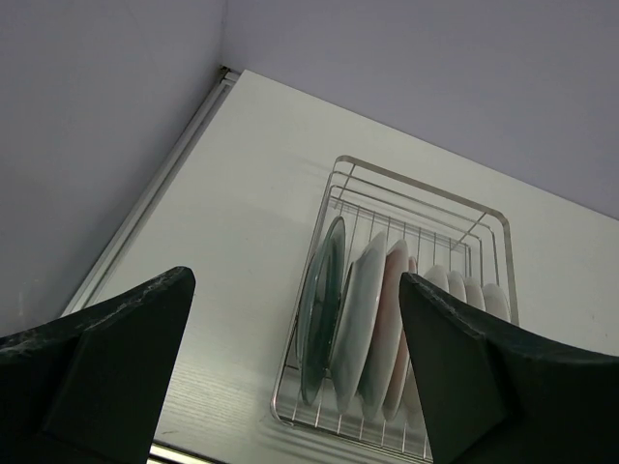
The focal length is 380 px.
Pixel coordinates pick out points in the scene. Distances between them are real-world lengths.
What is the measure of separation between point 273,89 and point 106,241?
455 millimetres

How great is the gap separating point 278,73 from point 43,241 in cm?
56.6

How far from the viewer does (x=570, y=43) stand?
62.0 centimetres

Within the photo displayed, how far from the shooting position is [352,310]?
1.238 feet

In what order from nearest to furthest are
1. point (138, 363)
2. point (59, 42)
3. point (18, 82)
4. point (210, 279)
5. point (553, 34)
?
point (138, 363) → point (18, 82) → point (59, 42) → point (210, 279) → point (553, 34)

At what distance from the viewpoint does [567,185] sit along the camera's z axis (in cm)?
84.0

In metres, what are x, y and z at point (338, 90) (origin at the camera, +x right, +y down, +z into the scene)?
(0.060, -0.307, 0.800)

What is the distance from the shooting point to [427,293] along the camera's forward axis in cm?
11.6

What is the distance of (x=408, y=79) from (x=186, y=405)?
0.680 meters

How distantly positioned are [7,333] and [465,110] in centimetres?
82.3

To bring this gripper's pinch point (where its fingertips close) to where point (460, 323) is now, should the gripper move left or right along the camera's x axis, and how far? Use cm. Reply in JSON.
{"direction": "right", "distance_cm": 4.2}

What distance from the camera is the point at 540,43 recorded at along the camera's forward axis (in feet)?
2.071

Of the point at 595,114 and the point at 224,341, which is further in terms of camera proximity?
the point at 595,114

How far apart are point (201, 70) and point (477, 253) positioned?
2.057ft

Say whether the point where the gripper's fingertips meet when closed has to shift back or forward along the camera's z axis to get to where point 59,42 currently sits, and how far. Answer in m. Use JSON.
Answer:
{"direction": "forward", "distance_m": 0.204}

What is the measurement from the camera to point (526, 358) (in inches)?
2.51

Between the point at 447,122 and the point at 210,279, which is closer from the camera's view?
the point at 210,279

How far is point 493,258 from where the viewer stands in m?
0.716

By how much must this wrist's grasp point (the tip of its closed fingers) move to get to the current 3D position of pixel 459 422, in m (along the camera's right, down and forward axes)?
(0.042, 0.028, -0.060)

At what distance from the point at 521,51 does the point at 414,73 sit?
183mm

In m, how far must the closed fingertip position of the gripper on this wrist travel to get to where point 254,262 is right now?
0.442

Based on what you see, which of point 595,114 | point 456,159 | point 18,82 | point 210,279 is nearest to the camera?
point 18,82

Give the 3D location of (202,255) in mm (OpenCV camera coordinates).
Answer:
(-160, 30, 568)

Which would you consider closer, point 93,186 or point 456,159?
point 93,186

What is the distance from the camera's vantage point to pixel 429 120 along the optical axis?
0.801 meters

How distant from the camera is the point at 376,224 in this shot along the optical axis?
68.3 cm

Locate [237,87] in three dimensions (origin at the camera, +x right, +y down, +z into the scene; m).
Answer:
(-0.148, -0.303, 0.775)
